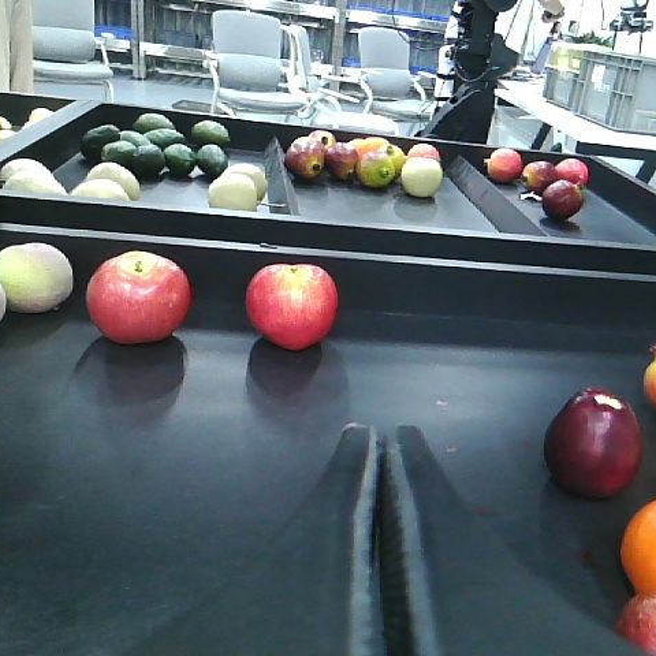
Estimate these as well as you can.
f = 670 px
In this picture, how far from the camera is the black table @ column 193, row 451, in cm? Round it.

Around 56 centimetres.

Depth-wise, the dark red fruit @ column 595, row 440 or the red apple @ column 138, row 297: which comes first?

I'd say the dark red fruit.

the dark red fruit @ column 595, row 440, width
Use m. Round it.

Somewhere near 0.08 metres.

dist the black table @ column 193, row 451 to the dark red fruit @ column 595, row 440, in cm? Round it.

Looks like 32 centimetres.

